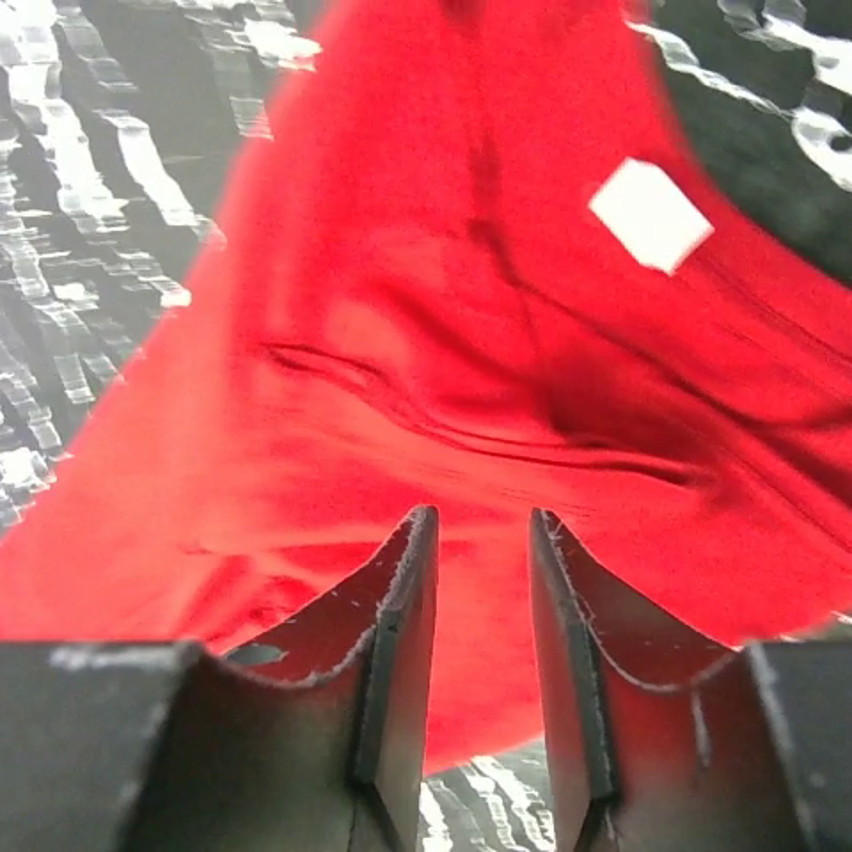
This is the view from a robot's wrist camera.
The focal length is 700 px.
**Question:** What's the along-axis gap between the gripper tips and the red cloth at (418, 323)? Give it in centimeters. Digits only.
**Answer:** 11.3

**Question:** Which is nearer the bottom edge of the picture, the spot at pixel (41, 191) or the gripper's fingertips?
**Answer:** the gripper's fingertips

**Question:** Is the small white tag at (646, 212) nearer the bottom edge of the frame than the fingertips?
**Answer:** no

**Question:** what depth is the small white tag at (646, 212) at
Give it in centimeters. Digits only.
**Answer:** 21.2

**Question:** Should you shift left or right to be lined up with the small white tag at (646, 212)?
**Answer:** right

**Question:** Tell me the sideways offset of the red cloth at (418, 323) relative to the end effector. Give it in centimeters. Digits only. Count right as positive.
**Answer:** -2.4

